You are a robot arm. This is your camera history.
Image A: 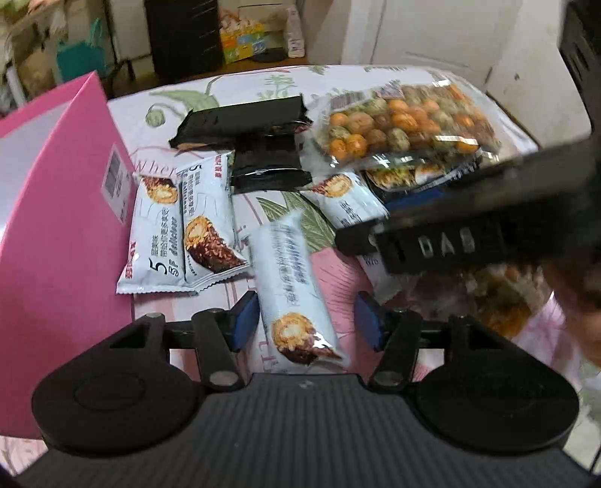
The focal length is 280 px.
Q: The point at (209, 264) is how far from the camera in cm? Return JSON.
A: {"answer_cm": 16.2}
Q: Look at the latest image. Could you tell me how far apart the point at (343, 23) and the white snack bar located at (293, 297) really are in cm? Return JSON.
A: {"answer_cm": 124.0}
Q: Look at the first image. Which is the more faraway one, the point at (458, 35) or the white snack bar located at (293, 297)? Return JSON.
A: {"answer": "point at (458, 35)"}
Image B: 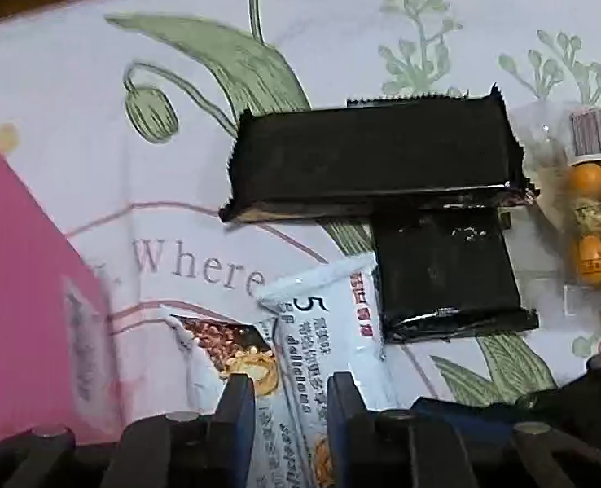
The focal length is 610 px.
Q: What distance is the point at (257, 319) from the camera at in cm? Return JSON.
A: {"answer_cm": 23.9}
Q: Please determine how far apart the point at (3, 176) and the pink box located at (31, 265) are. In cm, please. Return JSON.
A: {"answer_cm": 2.7}
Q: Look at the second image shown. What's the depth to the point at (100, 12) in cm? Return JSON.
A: {"answer_cm": 34.9}
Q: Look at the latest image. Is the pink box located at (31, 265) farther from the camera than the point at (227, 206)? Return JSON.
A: {"answer": false}
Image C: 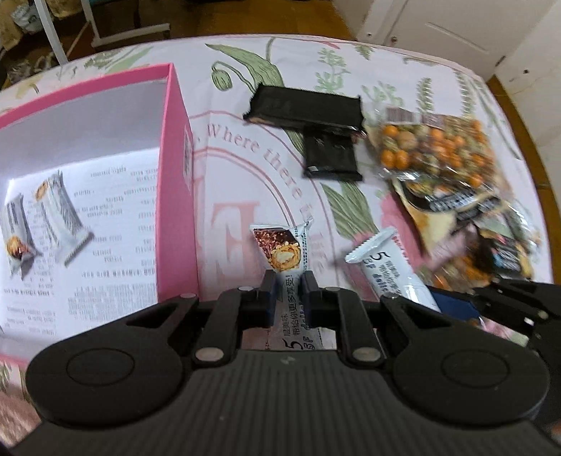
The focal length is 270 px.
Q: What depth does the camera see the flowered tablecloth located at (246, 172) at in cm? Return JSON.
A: {"answer_cm": 25.3}
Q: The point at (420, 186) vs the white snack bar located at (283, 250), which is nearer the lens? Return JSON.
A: {"answer": "white snack bar located at (283, 250)"}
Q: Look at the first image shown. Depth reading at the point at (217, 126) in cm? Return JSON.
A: {"answer_cm": 22.8}
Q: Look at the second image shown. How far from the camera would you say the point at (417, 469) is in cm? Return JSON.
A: {"answer_cm": 8.4}
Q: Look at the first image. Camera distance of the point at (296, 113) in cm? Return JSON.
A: {"answer_cm": 22.6}
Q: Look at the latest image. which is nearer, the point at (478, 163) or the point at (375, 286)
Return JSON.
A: {"answer": "point at (375, 286)"}
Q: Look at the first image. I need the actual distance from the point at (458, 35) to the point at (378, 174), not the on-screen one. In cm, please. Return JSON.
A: {"answer_cm": 141.9}
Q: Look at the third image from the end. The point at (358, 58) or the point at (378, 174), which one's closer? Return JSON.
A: {"answer": "point at (378, 174)"}
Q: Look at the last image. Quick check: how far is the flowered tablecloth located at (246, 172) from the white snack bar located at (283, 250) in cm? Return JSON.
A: {"answer_cm": 11.8}
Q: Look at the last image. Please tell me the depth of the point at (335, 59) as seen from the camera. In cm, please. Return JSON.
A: {"answer_cm": 33.0}
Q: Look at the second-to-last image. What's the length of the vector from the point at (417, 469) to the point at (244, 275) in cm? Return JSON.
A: {"answer_cm": 17.1}
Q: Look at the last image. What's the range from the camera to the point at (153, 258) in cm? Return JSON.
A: {"answer_cm": 21.9}
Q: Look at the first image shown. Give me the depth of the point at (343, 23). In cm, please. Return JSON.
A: {"answer_cm": 94.5}
